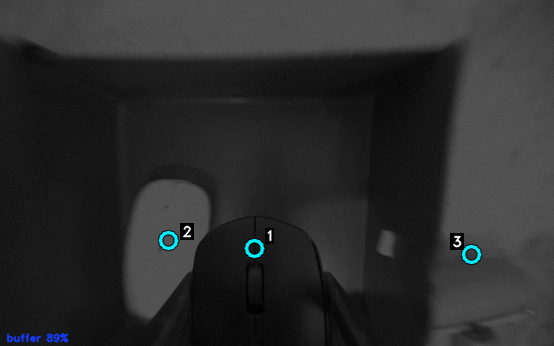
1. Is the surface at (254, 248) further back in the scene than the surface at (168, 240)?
no
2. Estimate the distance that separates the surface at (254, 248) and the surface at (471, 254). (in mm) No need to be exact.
176 mm
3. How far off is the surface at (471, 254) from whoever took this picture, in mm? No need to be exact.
146 mm
